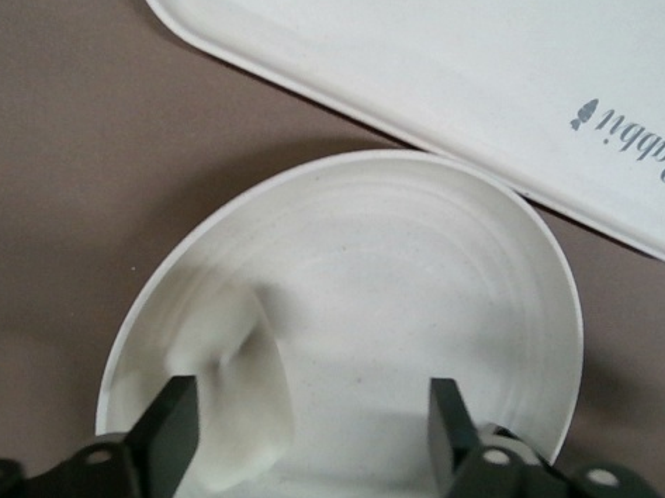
### What's the camera's distance to the plate seen at (399, 269) (centimeters)?
22.4 cm.

### What lateral offset do the fingertips have to make up to be aligned with the plate seen at (399, 269) (centimeters)?
Right by 3.2 cm.

### to reach the tray seen at (571, 33) the gripper should move how much each direction in its frame
Report lengths in centimeters.
Right by 10.4 cm; up by 13.2 cm; forward by 7.2 cm.

### Up or down relative to the camera picture to get the arm pointing at the plate seen at (399, 269)?
Up.

